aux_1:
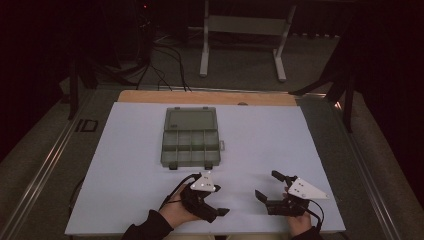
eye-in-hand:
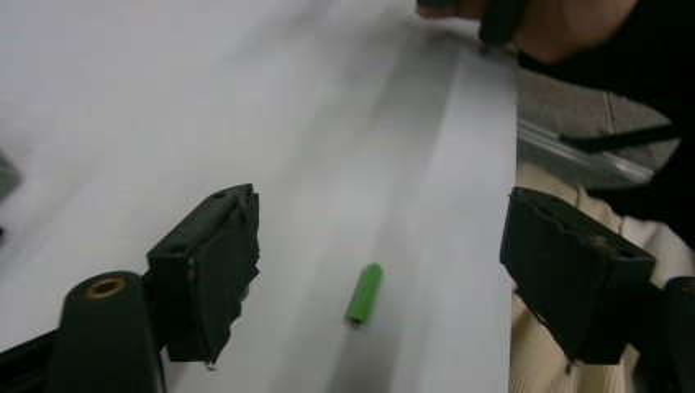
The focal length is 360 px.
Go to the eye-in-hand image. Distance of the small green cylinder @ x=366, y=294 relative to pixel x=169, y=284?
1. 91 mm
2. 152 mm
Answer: 1
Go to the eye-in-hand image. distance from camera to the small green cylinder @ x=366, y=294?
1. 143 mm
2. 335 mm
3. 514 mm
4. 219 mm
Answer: 1
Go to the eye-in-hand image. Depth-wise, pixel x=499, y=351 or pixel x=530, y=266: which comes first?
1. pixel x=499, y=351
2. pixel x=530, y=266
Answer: 2
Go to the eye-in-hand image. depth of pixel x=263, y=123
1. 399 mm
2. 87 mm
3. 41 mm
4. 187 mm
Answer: 4
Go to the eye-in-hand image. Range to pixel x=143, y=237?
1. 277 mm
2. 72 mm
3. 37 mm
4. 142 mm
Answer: 4
